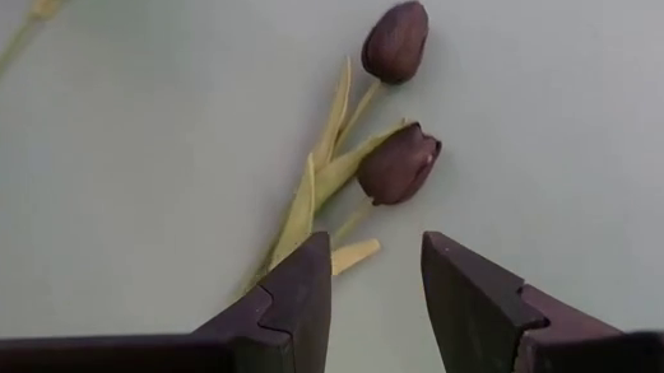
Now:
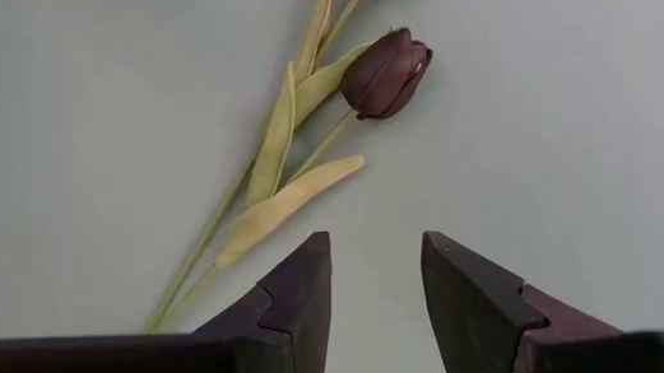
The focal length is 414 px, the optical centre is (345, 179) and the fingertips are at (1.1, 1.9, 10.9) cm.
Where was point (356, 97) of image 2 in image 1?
[371, 186]
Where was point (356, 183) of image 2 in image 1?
[371, 267]
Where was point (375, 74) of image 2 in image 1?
[389, 165]
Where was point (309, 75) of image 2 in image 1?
[327, 163]
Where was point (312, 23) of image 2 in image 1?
[331, 115]
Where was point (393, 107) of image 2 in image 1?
[406, 195]
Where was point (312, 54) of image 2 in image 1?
[331, 143]
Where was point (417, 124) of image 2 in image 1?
[429, 210]
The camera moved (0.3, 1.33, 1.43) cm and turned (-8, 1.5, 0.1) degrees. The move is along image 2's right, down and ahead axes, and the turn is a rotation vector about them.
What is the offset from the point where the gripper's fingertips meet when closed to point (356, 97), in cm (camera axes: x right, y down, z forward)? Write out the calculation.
In image 1: (371, 186)
Lens distortion: small
With the camera's turn undone = (371, 186) rotated by (8, -1.5, -0.1) degrees = (360, 128)
Shift in y = 128 − 97 = 31 px
Pixels from centre = 128 − 179 = -51 px
Depth = (focal length × move down − pixels from centre × move ahead) ÷ shift = (414 × 1.33 − (-51) × 1.43) ÷ 31 = (550.62 − (-72.93)) ÷ 31 = 623.55 ÷ 31 = 20.1 cm
Right of the camera = (x − centre x) × depth ÷ focal length = (356 − 345) × 20.1 ÷ 414 = 0.5 cm
Down from the camera = (y − centre y) × depth ÷ focal length = (97 − 179) × 20.1 ÷ 414 = -4.0 cm
Offset = (right, down, depth) − fingertips = (0.5, -4.0, 20.1) − (1.1, 1.9, 10.9) = (-0.6, -5.9, 9.2) cm
Between the fingers? no
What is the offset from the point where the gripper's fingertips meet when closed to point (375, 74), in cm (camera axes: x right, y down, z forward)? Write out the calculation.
In image 1: (389, 165)
Lens distortion: small
With the camera's turn undone = (389, 165) rotated by (8, -1.5, -0.1) degrees = (379, 107)
Shift in y = 107 − 74 = 33 px
Pixels from centre = 107 − 179 = -72 px
Depth = (focal length × move down − pixels from centre × move ahead) ÷ shift = (414 × 1.33 − (-72) × 1.43) ÷ 33 = (550.62 − (-102.96)) ÷ 33 = 653.58 ÷ 33 = 19.8 cm
Right of the camera = (x − centre x) × depth ÷ focal length = (375 − 345) × 19.8 ÷ 414 = 1.4 cm
Down from the camera = (y − centre y) × depth ÷ focal length = (74 − 179) × 19.8 ÷ 414 = -5.0 cm
Offset = (right, down, depth) − fingertips = (1.4, -5.0, 19.8) − (1.1, 1.9, 10.9) = (0.3, -6.9, 8.9) cm
Between the fingers? no
